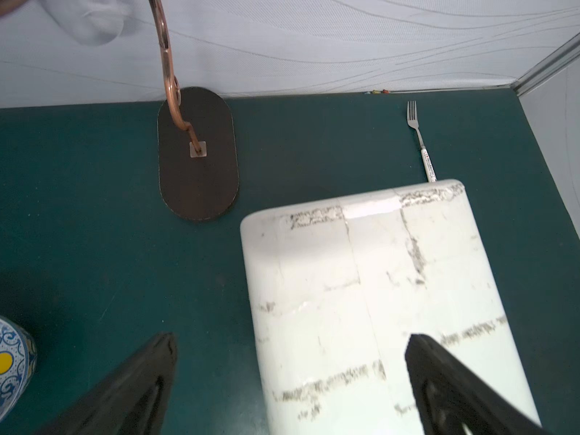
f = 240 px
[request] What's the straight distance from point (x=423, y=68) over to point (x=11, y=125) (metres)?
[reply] 0.714 m
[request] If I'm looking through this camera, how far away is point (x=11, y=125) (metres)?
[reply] 0.380 m
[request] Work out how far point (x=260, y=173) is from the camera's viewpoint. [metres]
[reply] 0.419 m
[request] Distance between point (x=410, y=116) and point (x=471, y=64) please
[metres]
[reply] 0.155 m
